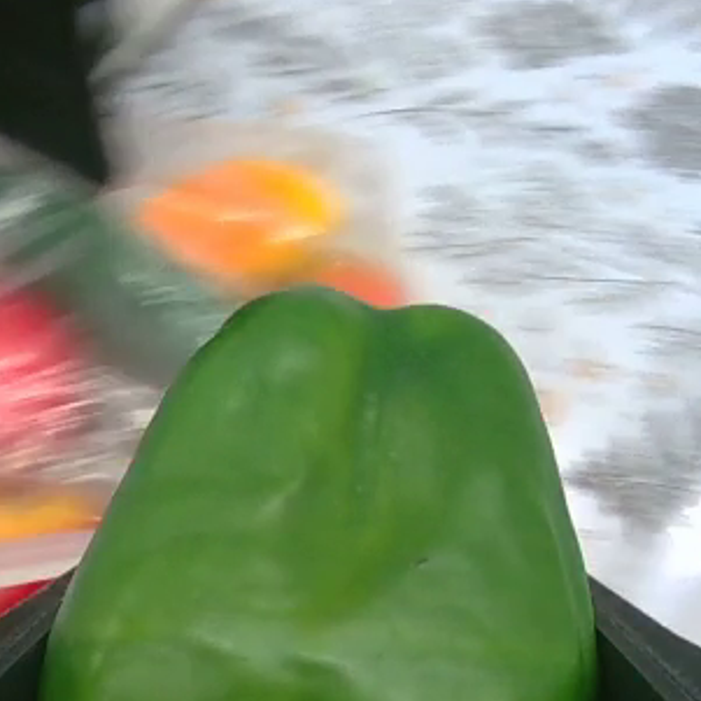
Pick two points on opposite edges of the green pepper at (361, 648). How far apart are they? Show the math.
Actual span ~ 6.2 cm
Opposite edges: (62, 613), (594, 676)
Apparent span = sqrt((594 - 62)**2 + (676 - 613)**2) = 536 px
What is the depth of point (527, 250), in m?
0.413
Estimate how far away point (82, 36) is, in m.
0.283
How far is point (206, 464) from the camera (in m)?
0.113
